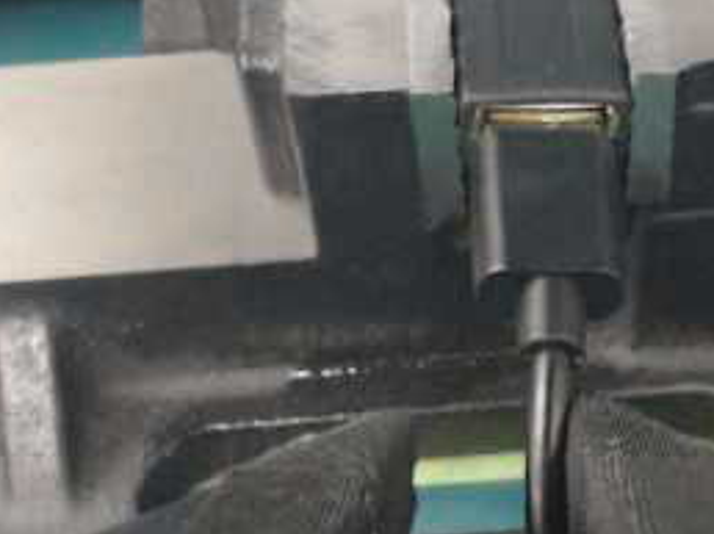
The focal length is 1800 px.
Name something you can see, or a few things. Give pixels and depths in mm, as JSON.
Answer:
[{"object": "connector", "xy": [527, 4], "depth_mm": 202}]

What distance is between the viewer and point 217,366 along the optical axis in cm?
23.2

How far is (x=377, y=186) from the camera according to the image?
20.6 centimetres

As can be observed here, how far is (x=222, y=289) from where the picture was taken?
22.2cm

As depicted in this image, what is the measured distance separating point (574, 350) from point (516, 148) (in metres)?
0.023

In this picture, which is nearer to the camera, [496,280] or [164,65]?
[496,280]

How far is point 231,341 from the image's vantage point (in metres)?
0.229

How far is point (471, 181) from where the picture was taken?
19.6 cm

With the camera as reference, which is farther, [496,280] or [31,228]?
[31,228]

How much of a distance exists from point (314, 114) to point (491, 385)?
0.052m

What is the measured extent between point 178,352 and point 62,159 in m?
0.029

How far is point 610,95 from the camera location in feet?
0.633

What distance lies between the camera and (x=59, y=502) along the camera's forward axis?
22.0cm

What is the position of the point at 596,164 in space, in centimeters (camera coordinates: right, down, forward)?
(2.5, -1.1, 18.9)

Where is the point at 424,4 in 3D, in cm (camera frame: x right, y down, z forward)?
(0.8, -2.9, 20.1)

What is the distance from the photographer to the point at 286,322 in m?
0.227
